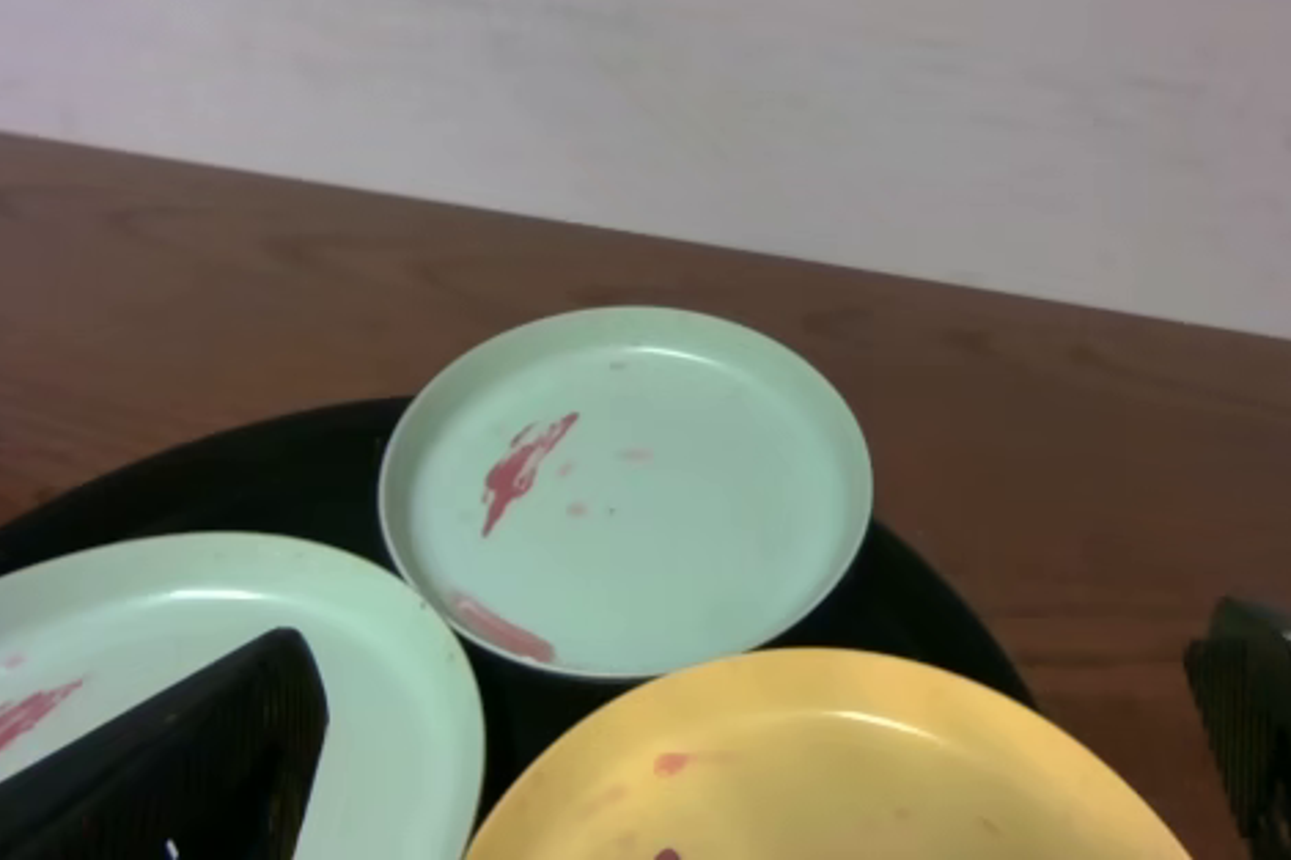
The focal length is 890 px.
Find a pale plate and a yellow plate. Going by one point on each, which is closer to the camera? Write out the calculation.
Pale plate: at (627, 460), depth ≈ 37.0 cm
Yellow plate: at (786, 754), depth ≈ 26.4 cm
Depths: 26.4 < 37.0
Answer: yellow plate
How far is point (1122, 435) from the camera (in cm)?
46.3
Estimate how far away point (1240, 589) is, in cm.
36.9
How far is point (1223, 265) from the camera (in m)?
0.57
